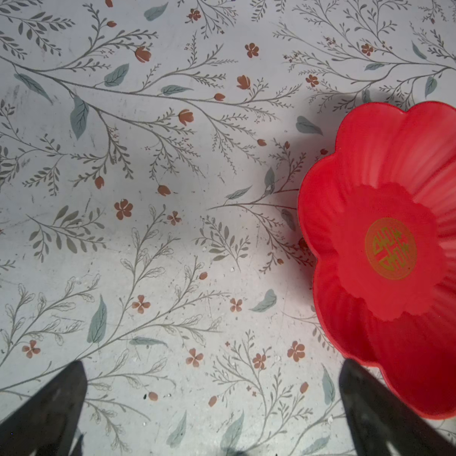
### What is the fingertip distance to the red fruit bowl near x=437, y=284 in centimeters? Answer in JSON.
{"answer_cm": 29.3}

